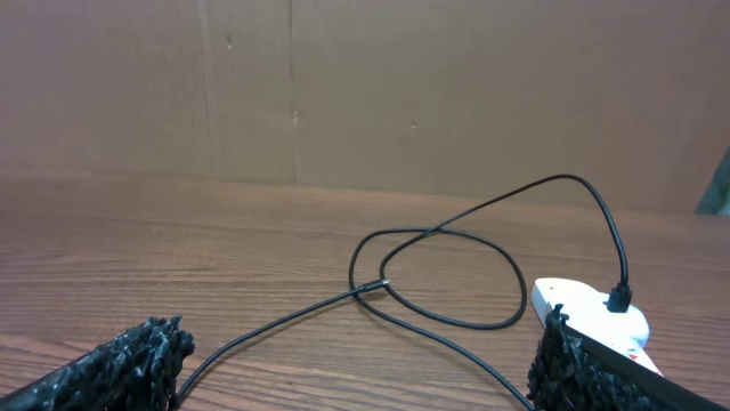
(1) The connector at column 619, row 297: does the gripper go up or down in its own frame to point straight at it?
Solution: down
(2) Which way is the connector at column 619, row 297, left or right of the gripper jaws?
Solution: right
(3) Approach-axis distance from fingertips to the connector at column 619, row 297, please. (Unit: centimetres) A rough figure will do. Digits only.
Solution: 16
